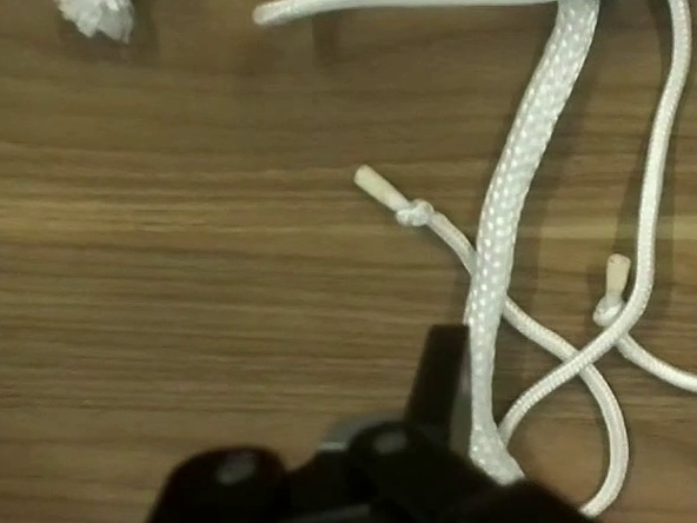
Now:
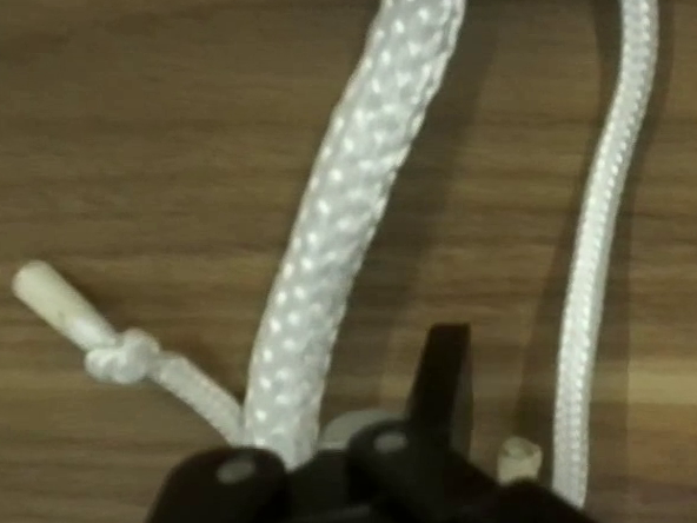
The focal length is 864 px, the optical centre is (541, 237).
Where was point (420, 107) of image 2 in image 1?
[571, 83]
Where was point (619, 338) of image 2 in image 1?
[669, 204]
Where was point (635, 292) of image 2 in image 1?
[678, 179]
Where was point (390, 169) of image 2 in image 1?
[554, 116]
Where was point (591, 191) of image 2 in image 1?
[656, 127]
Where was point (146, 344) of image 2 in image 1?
[427, 206]
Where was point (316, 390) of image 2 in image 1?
[513, 230]
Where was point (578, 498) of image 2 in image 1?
[647, 291]
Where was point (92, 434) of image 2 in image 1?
[385, 260]
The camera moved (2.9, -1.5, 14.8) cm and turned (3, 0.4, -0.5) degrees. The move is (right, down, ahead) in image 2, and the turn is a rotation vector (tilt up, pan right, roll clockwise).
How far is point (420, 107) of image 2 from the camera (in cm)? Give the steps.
Match in image 1: (571, 83)
Lens distortion: small
With the camera's turn undone = (571, 83) rotated by (-3, -0.4, 0.5) degrees = (566, 130)
Shift in x = 566 − 420 = 146 px
Pixels from centre = 566 − 541 = 25 px
Depth = (focal length × move right − pixels from centre × move ahead) / shift = (864 × 2.9 − 25 × 14.8) / 146 = (2505.6 − 370) / 146 = 2135.6 / 146 = 14.6 cm
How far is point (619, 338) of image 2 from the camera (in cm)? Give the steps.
Match in image 1: (669, 204)
Lens distortion: small
With the camera's turn undone = (669, 204) rotated by (-3, -0.4, 0.5) degrees = (663, 250)
Shift in y = 250 − 338 = -88 px
Pixels from centre = 250 − 237 = 13 px
Depth = (focal length × move down − pixels from centre × move ahead) / shift = (864 × (-1.5) − 13 × 14.8) / (-88) = (-1296 − 192.4) / (-88) = -1488.4 / (-88) = 16.9 cm
